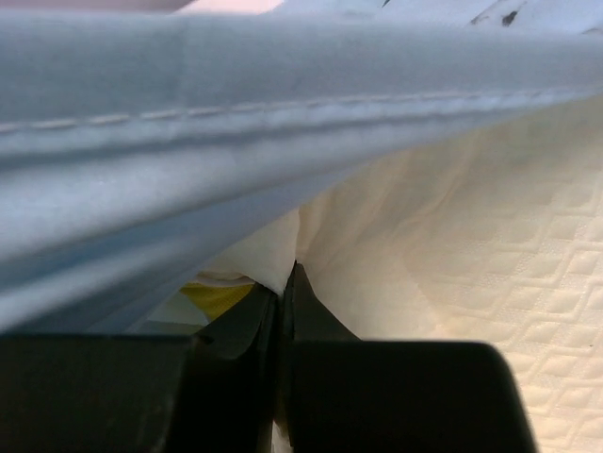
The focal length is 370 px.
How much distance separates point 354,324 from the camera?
0.178 m

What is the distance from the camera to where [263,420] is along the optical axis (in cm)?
7.1

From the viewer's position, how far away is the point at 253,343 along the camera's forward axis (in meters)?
0.072

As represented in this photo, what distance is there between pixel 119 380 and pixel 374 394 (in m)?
0.022

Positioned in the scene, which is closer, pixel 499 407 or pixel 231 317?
pixel 499 407

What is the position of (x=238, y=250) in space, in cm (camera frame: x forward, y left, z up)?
(11.8, 2.0, -0.6)

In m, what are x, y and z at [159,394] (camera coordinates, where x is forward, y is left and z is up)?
(0.031, 0.012, -0.014)

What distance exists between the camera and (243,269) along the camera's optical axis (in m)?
0.119

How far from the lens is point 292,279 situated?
12.3 cm

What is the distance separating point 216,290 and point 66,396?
0.329 feet

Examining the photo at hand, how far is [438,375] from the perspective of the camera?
3.2 cm

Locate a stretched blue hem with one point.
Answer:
[236, 113]

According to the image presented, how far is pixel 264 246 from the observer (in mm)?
119

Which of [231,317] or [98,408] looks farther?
[231,317]

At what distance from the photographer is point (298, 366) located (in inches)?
1.29

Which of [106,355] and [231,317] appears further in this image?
[231,317]
